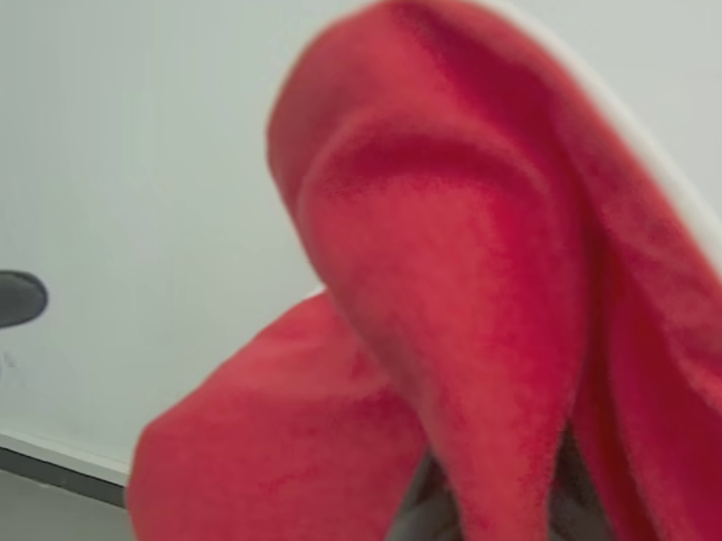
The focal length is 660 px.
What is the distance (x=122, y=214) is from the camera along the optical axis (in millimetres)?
777

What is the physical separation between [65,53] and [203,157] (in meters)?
0.18

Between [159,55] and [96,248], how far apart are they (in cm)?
23.8

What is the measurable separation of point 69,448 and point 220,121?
532 millimetres

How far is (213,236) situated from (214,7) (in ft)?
0.70

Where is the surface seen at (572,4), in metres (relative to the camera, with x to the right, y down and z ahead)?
(0.161, -0.205, 0.503)

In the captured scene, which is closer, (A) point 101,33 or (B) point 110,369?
(A) point 101,33

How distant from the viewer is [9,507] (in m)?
0.94

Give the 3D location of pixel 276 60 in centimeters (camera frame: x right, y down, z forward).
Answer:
(-7.1, -18.5, 63.6)

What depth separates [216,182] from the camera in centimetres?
70.6

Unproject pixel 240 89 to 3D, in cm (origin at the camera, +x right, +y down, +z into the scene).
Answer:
(-10.6, -16.4, 66.4)

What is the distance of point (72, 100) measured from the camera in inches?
30.04

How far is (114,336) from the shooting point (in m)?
0.84

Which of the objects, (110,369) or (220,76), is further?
(110,369)

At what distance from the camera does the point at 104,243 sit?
2.632 ft

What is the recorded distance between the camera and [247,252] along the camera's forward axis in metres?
0.71

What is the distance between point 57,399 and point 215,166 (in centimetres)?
43.5

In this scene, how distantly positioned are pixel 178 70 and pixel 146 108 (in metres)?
0.06

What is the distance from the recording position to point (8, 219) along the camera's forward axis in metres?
0.86

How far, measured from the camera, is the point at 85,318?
0.85m
